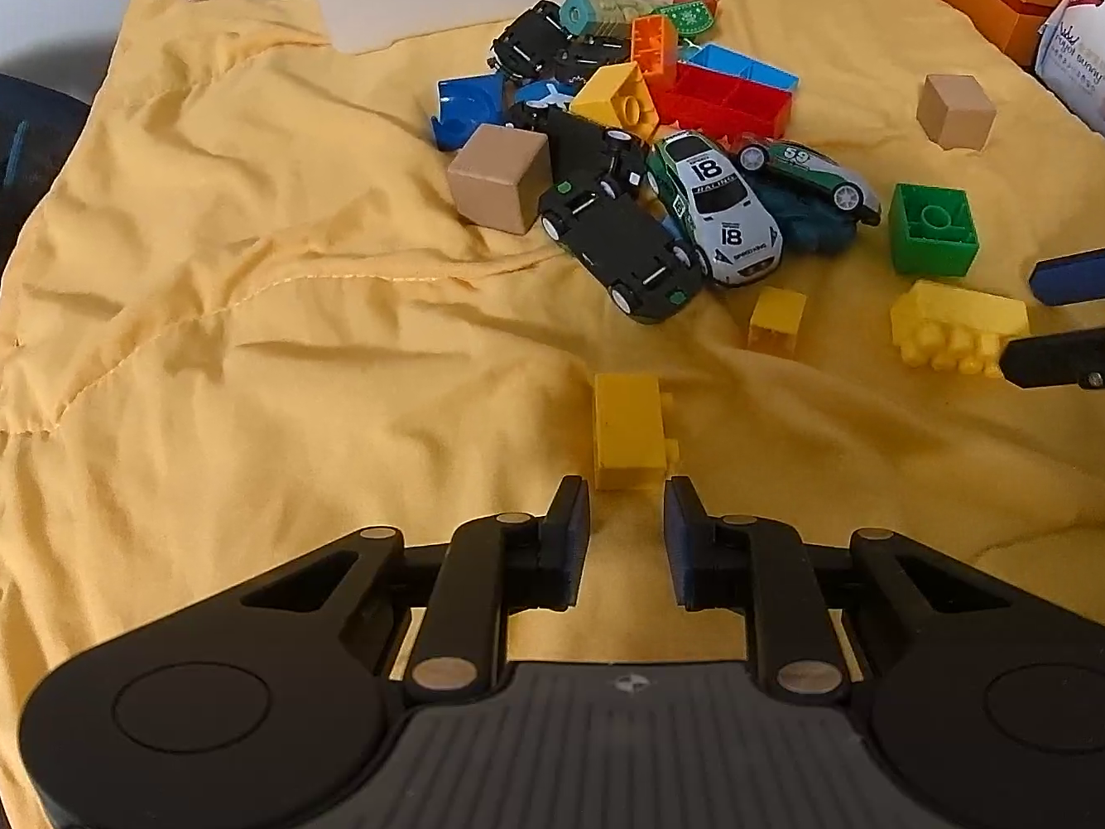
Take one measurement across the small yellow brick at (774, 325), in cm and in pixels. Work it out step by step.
True size ≈ 2.2 cm
Edges: (768, 354), (783, 290)
Size in pixels = sqrt((783 - 768)^2 + (354 - 290)^2) = 66 px
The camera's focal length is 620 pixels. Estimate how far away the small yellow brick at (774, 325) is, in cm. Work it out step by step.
Depth = focal length * true size / size in pixels = 620 * 2.2 / 66 = 20.7 cm
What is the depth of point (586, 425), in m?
0.184
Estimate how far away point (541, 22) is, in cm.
28.6
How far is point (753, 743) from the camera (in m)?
0.050
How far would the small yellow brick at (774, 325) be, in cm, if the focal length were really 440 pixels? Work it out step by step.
Depth = focal length * true size / size in pixels = 440 * 2.2 / 66 = 14.7 cm
